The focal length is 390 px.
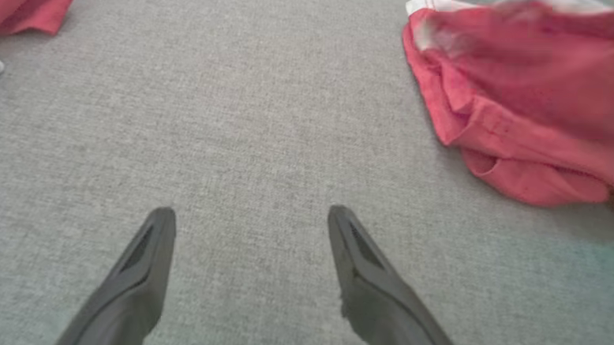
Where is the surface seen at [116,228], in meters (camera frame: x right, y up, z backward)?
(-0.064, -0.019, -0.122)

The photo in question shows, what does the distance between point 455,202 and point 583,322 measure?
6.0cm

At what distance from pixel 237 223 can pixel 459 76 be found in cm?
13.5

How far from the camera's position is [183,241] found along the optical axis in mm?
126

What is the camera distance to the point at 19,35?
17.3 centimetres

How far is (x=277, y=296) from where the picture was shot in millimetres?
123

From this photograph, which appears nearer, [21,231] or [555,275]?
[21,231]

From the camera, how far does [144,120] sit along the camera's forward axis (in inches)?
6.14

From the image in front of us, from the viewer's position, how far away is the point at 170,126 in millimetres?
157

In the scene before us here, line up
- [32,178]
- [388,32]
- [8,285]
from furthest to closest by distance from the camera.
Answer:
1. [388,32]
2. [32,178]
3. [8,285]

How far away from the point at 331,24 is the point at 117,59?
13.8 centimetres

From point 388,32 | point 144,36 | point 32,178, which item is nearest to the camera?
point 32,178

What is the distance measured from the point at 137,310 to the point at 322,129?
0.410 ft

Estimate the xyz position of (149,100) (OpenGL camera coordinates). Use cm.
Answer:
(-7.0, 3.2, -16.4)

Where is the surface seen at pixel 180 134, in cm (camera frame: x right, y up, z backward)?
(-5.2, 1.6, -15.6)

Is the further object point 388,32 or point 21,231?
point 388,32

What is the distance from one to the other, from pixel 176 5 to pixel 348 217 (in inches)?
7.63

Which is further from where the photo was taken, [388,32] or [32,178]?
[388,32]

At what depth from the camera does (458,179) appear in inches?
7.06

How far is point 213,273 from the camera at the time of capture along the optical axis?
0.399ft

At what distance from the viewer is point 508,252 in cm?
16.0

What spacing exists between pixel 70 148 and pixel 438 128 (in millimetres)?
161

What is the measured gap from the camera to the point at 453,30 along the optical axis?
0.221 meters
